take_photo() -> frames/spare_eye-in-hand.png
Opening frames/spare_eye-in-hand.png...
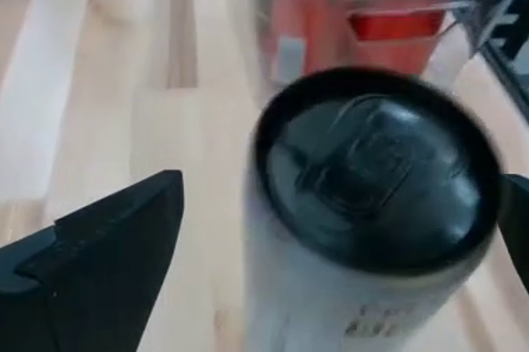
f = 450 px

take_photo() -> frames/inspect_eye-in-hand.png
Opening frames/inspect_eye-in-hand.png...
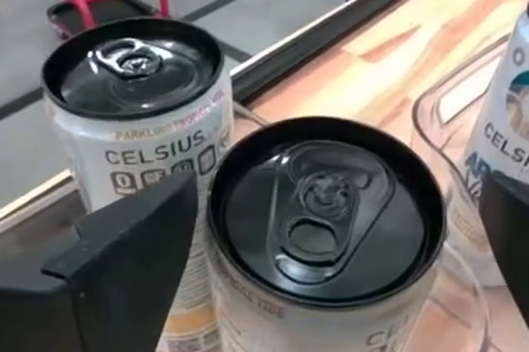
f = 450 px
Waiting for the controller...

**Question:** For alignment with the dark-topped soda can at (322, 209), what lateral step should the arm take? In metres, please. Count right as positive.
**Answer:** -0.005

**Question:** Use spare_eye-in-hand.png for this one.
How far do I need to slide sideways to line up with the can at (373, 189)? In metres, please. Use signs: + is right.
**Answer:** 0.006

